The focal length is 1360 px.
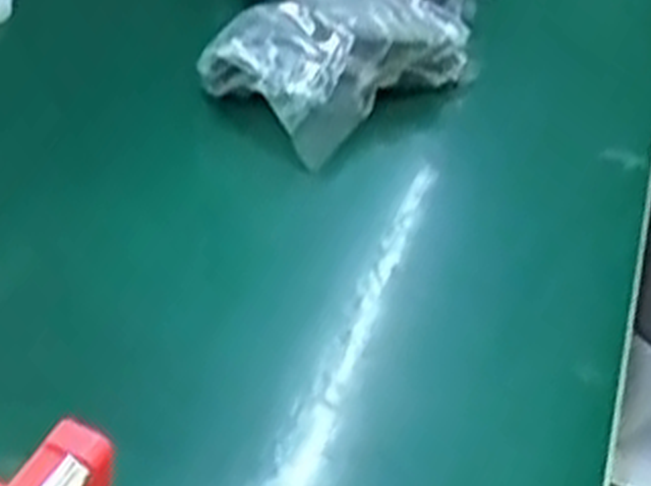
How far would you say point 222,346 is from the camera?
77.3 cm

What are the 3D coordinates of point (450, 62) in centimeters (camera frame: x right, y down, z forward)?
(6.0, -8.7, 66.8)

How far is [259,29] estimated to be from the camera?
61.3 cm

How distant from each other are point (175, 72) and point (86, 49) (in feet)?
0.199

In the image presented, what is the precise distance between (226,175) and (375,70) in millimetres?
90

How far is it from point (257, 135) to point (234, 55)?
3.8 centimetres

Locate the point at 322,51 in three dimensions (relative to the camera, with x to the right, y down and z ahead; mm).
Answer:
(-2, -84, 607)

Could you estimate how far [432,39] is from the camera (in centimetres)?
65.8

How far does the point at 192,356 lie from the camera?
79.0 cm

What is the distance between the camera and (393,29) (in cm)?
64.8

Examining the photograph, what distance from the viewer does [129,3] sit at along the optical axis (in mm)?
760

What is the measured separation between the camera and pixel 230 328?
76.2cm

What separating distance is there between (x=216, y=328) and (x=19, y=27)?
8.30 inches

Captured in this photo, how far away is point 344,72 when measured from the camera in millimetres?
607

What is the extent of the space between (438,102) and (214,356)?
20.5 cm

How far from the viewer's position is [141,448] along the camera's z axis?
841mm

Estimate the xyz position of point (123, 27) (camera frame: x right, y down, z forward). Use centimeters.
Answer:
(-11.3, -12.0, 76.2)
